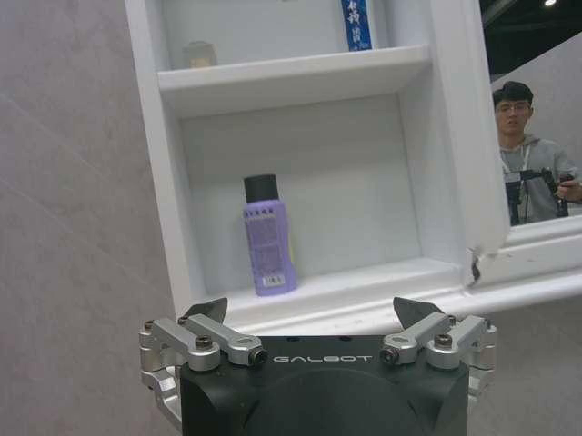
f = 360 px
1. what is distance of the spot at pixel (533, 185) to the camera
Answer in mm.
approximately 386 millimetres
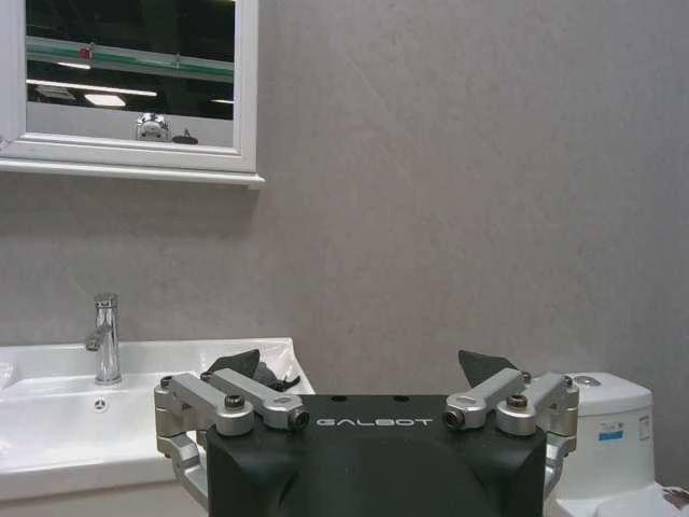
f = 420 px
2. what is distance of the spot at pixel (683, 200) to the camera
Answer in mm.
approximately 1364 millimetres
